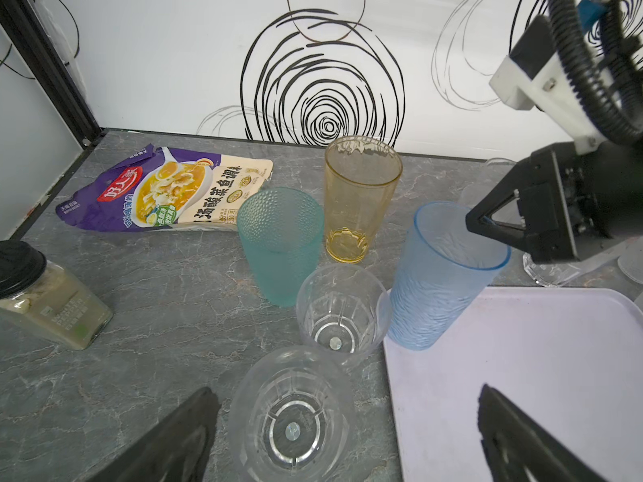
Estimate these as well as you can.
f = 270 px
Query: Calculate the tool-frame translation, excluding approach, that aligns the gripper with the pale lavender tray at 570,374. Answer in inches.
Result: Right 10.4 inches and down 7.4 inches.
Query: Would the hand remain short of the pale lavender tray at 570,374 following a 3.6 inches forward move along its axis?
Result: Yep.
